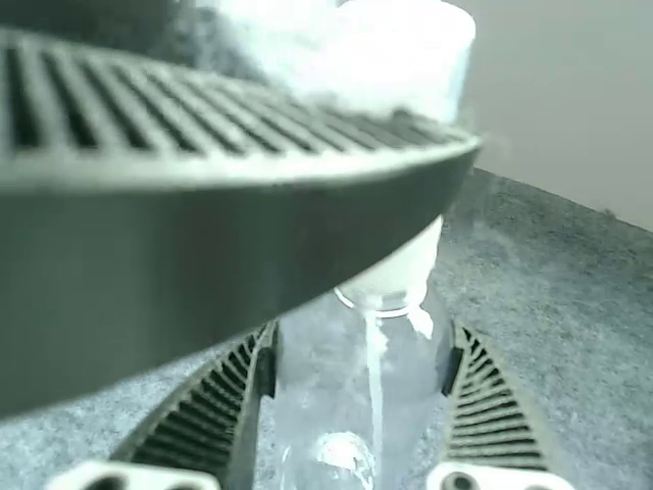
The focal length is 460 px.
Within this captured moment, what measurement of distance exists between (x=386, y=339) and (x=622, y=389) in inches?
8.91

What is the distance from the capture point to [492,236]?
14.39 inches

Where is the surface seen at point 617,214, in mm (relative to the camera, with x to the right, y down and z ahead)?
(249, -27, 412)

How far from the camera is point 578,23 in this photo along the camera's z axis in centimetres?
36.0

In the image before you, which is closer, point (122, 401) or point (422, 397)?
point (422, 397)

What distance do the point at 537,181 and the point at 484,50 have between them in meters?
0.129

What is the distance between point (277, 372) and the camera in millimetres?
114

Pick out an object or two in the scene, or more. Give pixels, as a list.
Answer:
- clear bottle [352,408]

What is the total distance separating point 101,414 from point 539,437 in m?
0.195

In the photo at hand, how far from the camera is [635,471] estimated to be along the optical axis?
8.64 inches

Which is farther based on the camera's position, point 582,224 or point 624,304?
point 582,224

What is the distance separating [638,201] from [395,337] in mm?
391

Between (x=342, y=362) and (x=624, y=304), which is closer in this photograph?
(x=342, y=362)

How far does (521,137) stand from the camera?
1.389 ft

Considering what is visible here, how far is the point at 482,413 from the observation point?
93mm

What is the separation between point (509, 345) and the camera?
27.5 centimetres

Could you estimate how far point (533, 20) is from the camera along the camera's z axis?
375mm

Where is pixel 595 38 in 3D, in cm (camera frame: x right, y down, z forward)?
(19.9, -16.1, 35.8)
